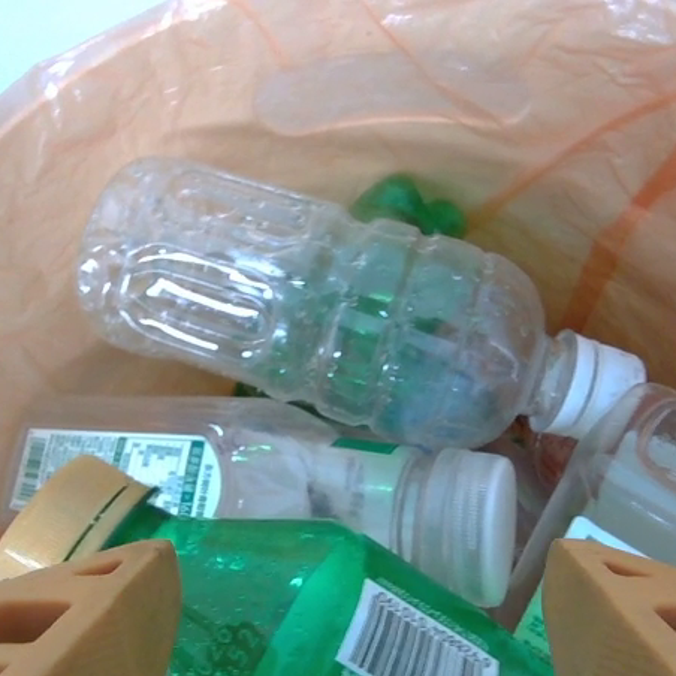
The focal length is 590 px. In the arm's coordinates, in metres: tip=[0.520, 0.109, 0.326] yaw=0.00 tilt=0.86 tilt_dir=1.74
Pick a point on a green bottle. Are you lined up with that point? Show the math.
Green bottle: at (334, 636)
Where the gripper would land if lowered vertically: (388, 572)
Gap right in the image ≈ -0.009 m
Gap up in the image ≈ -0.011 m
Image right, in the arm's axes = (cos(yaw), sin(yaw)) = (cos(0.00), sin(0.00)) = (1.000, 0.000)
Image up, in the arm's axes = (-sin(yaw), cos(yaw)) = (0.000, 1.000)
Move = gap right × image right + gap up × image up = -0.009 × (1.000, 0.000) + (-0.011) × (0.000, 1.000) = (-0.009, -0.011) m
Target = tip + move = (0.520, 0.109) + (-0.009, -0.011) = (0.511, 0.098) m
Distance to move = √((-0.009)² + (-0.011)²) = 0.014 m
Lined up (within 0.02 m)? 0.014 < 0.02, so yes
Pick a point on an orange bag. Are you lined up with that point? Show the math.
Orange bag: at (661, 165)
Where the gripper would land if lowered vertically: (388, 572)
Gap right in the image ≈ 0.074 m
Gap up in the image ≈ 0.105 m
Image right, in the arm's axes = (cos(yaw), sin(yaw)) = (cos(0.00), sin(0.00)) = (1.000, 0.000)
Image up, in the arm's axes = (-sin(yaw), cos(yaw)) = (0.000, 1.000)
Move = gap right × image right + gap up × image up = 0.074 × (1.000, 0.000) + 0.105 × (0.000, 1.000) = (0.074, 0.105) m
Target = tip + move = (0.520, 0.109) + (0.074, 0.105) = (0.594, 0.214) m
Distance to move = √(0.074² + 0.105²) = 0.128 m
Lined up (within 0.02 m)? 0.128 ≥ 0.02, so no
